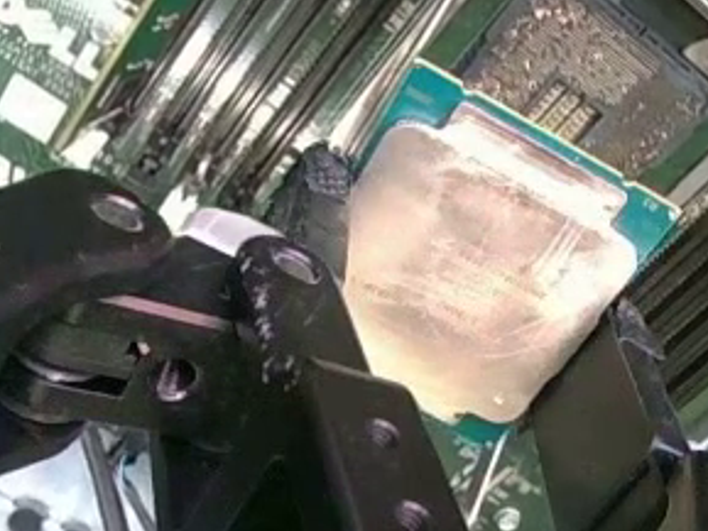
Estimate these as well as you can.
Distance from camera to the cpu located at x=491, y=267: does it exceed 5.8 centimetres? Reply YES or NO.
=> YES
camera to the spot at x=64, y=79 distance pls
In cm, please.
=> Approximately 22.0 centimetres.
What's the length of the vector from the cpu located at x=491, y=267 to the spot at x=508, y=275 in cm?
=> It comes to 0.3 centimetres.
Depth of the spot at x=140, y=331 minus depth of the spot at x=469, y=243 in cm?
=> About -3.7 centimetres.
